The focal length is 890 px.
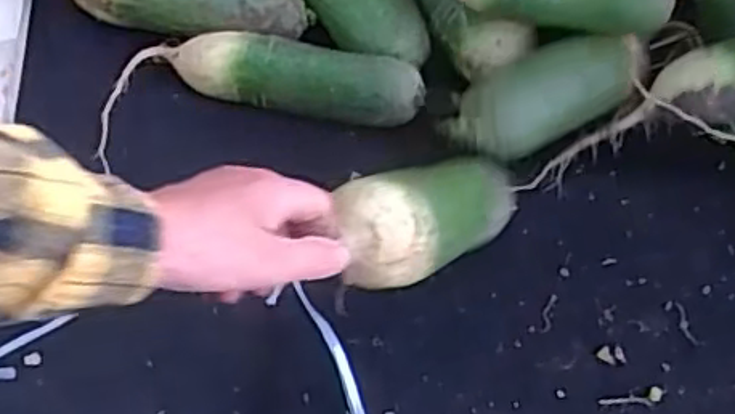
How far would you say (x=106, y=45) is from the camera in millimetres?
693

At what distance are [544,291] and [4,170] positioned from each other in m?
0.359

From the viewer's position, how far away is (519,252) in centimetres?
59.9

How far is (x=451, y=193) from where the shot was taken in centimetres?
52.2

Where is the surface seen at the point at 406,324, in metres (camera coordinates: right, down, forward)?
(0.026, 0.077, 0.581)

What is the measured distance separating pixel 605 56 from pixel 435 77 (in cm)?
13.7

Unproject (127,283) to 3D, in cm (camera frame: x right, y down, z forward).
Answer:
(-10.3, 3.3, 38.7)

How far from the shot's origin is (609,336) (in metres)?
0.576

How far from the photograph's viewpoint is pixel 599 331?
57.8 cm

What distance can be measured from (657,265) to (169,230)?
1.134 feet

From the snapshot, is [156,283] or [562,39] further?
[562,39]

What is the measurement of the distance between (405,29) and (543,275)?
0.203 meters

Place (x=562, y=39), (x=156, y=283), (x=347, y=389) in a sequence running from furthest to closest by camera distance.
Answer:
1. (x=562, y=39)
2. (x=347, y=389)
3. (x=156, y=283)

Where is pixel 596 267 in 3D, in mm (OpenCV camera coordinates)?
(154, 40, 596)

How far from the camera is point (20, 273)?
362 mm

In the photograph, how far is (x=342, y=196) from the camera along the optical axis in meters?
0.480

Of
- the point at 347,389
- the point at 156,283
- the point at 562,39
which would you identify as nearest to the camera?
the point at 156,283

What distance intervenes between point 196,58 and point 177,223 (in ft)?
0.889

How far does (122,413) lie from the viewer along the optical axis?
57.4cm

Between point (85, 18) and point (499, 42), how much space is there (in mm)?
311

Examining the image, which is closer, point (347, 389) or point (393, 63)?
point (347, 389)

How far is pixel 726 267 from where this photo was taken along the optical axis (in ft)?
1.942

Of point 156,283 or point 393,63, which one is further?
point 393,63
